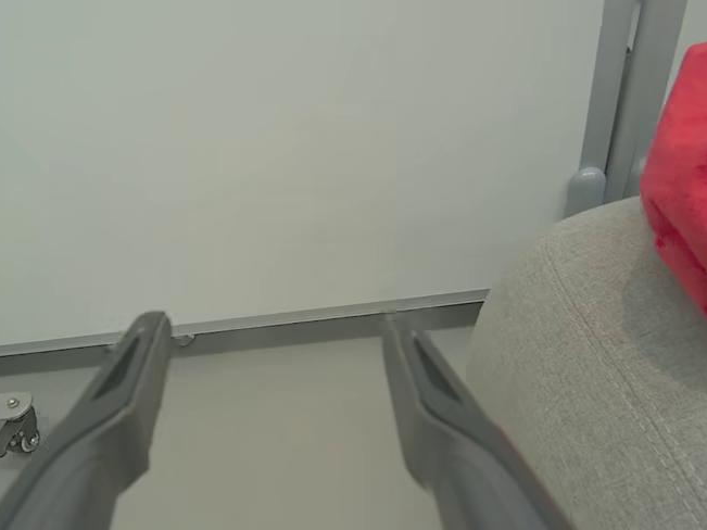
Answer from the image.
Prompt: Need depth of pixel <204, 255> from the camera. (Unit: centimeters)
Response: around 67.5 cm

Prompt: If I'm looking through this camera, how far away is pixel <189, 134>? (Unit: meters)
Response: around 0.586 m

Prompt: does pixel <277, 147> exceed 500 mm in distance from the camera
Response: yes

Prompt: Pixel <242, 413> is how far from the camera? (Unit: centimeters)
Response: around 69.2 cm

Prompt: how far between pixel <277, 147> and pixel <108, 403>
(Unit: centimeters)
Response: around 55.3 cm

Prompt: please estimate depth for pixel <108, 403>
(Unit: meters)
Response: around 0.078 m

